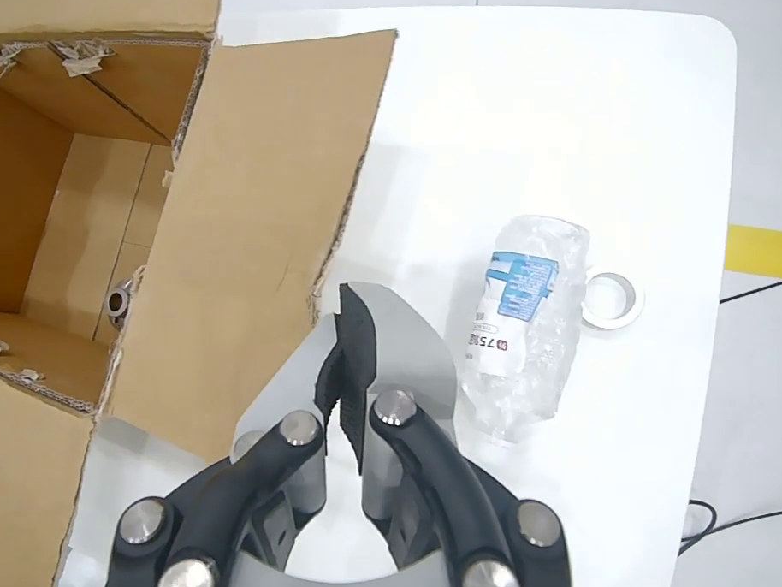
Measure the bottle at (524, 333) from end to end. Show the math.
Actual size ~ 16.3 cm
Edges: (497, 439), (555, 218)
Size in pixels = sqrt((555 - 497)**2 + (439 - 218)**2) = 228 px
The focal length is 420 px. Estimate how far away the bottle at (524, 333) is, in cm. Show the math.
Depth = focal length * actual size / size in pixels = 420 * 16.3 / 228 = 30.0 cm
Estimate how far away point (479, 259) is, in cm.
34.7
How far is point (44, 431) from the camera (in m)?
0.232
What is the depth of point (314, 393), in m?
0.093
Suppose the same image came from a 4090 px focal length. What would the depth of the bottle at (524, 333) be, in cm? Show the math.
Depth = focal length * actual size / size in pixels = 4090 * 16.3 / 228 = 292.4 cm
